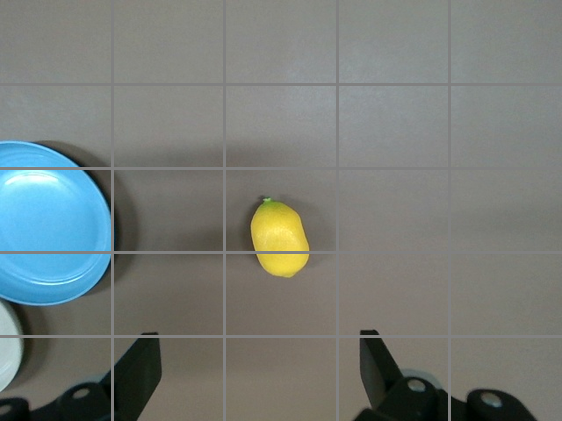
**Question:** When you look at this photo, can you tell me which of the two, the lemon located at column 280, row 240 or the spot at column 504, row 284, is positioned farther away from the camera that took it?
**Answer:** That would be the spot at column 504, row 284.

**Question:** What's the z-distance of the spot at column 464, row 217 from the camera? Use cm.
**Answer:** Maybe 40.7 centimetres.

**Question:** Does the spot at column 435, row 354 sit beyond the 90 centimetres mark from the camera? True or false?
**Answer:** false

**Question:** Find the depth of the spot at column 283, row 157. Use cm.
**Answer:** The spot at column 283, row 157 sits about 39.3 centimetres away.

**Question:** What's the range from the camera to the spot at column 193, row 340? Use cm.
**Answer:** Approximately 45.2 centimetres.

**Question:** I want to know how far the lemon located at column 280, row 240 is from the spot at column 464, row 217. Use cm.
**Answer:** Around 22.8 centimetres, point to point.

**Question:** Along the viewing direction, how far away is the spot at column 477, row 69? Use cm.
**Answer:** Close to 36.7 centimetres.

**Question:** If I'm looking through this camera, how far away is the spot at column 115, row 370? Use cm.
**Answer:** Around 11.6 centimetres.

